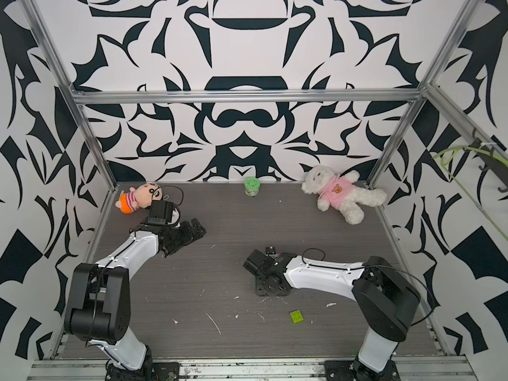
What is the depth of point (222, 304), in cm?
89.4
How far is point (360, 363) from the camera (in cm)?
65.3
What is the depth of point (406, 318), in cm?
47.4
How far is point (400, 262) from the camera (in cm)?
103.0
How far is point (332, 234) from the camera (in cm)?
105.7
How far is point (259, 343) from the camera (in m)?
0.811
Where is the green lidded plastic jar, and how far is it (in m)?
(252, 184), 1.155 m
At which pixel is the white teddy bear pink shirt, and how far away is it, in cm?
(338, 192), 108.9 cm
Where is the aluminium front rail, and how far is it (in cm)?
(430, 378), 77.1 cm
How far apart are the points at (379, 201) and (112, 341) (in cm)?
98.6
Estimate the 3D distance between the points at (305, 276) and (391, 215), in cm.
77.2
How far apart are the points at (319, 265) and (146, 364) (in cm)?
47.6
